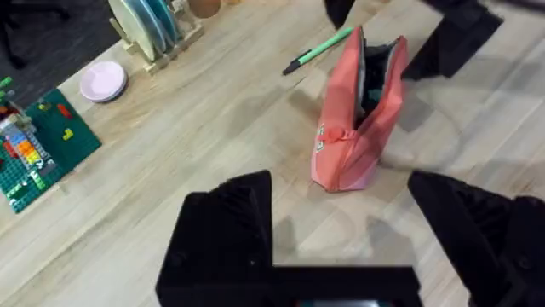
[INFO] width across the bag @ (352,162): 9.6 cm
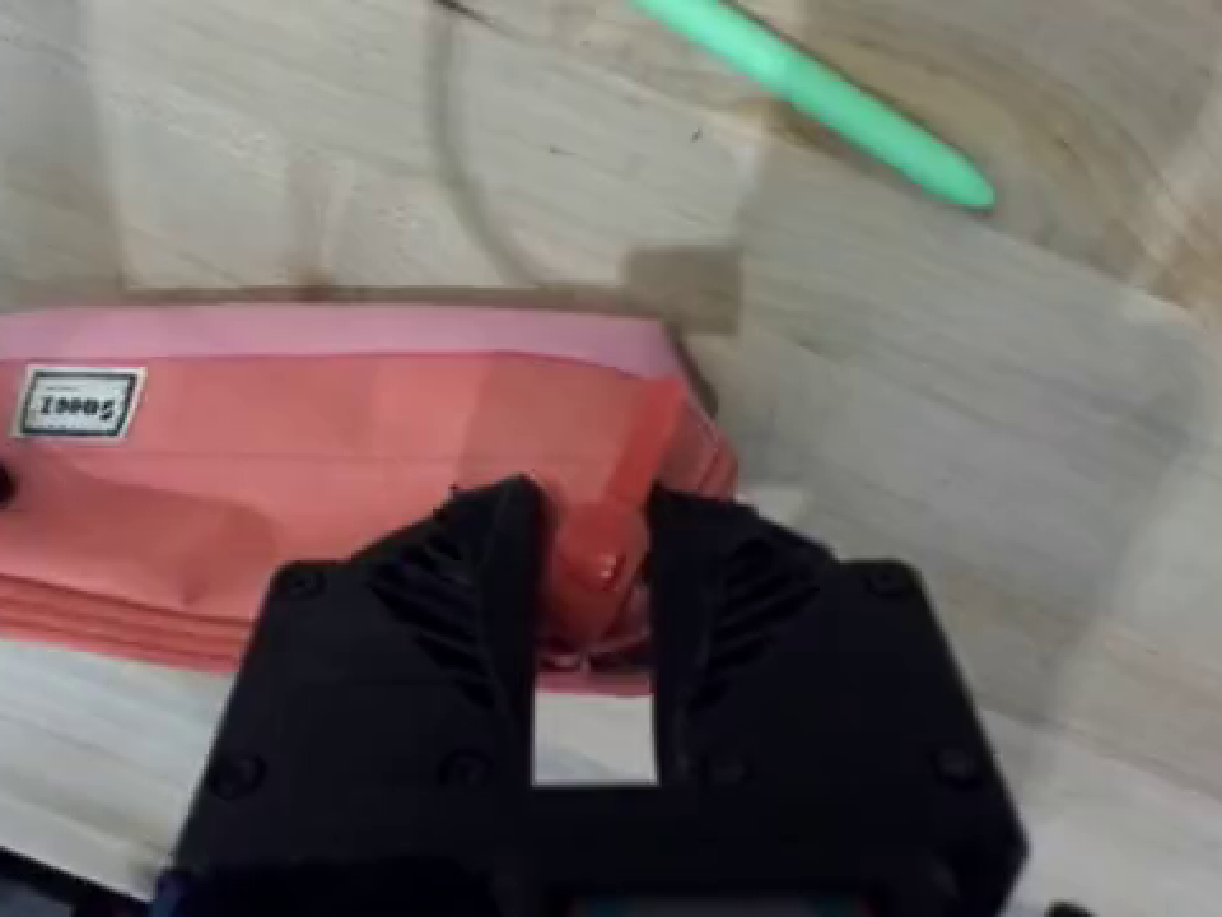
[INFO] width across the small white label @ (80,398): 1.9 cm
